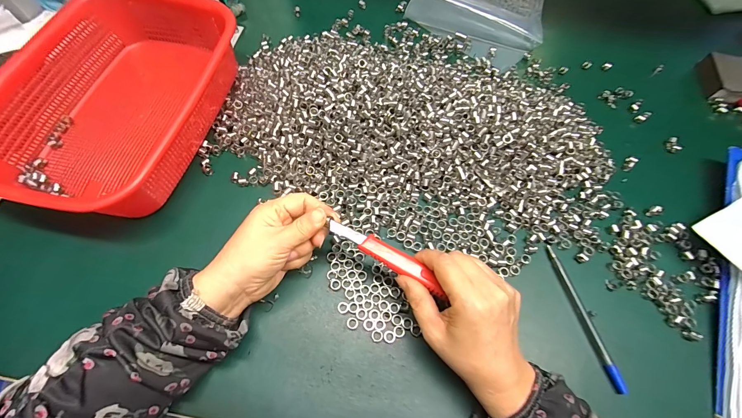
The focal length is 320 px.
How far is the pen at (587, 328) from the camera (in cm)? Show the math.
Edge pixels: (548, 244), (624, 395)
Real span parallel to the image plane ≈ 16.6 cm
Span in the image = √((624 - 548)² + (395 - 244)²) = 169 px
Distance = focal length × real span / span in the image = 320 × 16.6 / 169 = 31.4 cm
